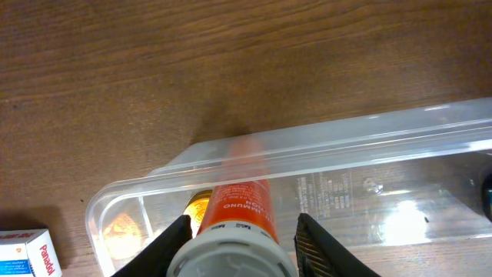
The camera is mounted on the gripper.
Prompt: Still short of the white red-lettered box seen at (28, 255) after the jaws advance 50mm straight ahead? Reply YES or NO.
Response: YES

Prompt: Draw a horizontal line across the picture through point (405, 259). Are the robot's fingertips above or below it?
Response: The robot's fingertips appear above point (405, 259) in the picture.

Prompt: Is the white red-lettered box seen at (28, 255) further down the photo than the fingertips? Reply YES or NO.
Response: YES.

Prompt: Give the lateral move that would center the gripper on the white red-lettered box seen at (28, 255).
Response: Just about 184mm to the left.

